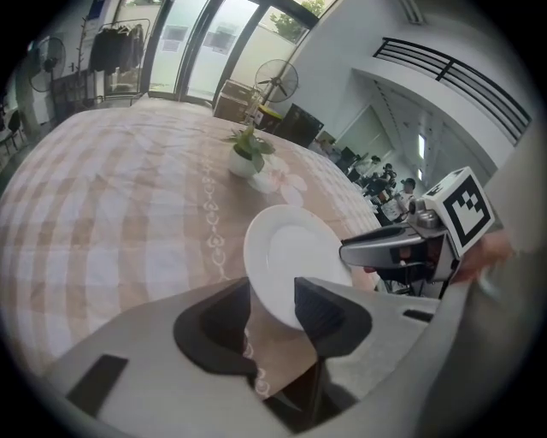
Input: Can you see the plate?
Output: Yes.
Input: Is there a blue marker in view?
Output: No.
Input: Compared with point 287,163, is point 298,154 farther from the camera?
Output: Yes.
